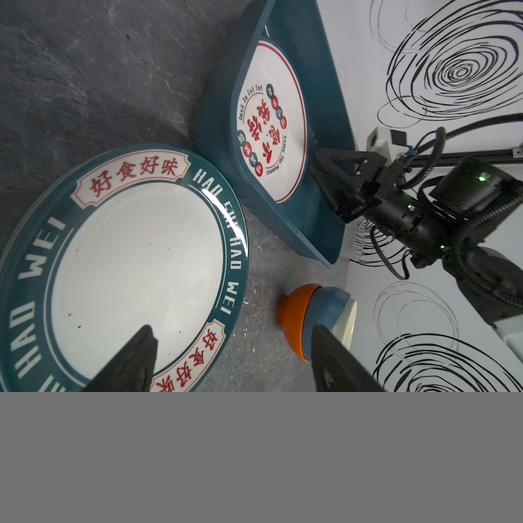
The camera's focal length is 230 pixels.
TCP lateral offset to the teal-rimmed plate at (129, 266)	8 centimeters left
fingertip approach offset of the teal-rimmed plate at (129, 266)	7 centimeters
